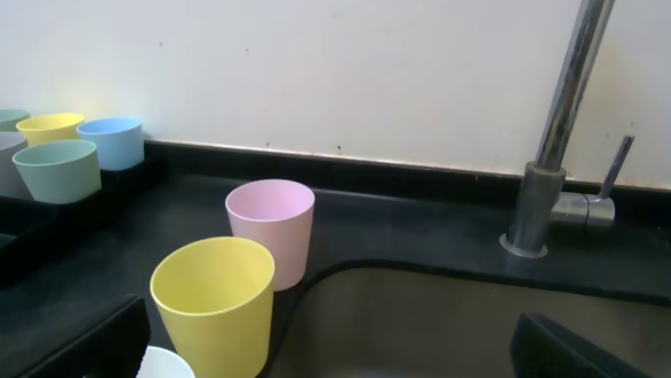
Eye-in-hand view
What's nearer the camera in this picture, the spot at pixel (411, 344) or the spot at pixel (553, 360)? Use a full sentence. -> When the spot at pixel (411, 344) and the spot at pixel (553, 360) are compared by distance to the camera, the closer is the spot at pixel (553, 360).
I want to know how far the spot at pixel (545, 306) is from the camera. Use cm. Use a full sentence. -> The distance between the camera and the spot at pixel (545, 306) comes out to 36.7 cm.
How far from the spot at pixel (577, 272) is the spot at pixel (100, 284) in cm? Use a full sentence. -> A string stretched from the spot at pixel (100, 284) to the spot at pixel (577, 272) would measure 47.0 cm.
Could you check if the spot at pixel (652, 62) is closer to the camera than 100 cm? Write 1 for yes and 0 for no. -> 1
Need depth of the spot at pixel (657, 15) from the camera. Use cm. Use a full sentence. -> In this image, the depth of the spot at pixel (657, 15) is roughly 40.0 cm.
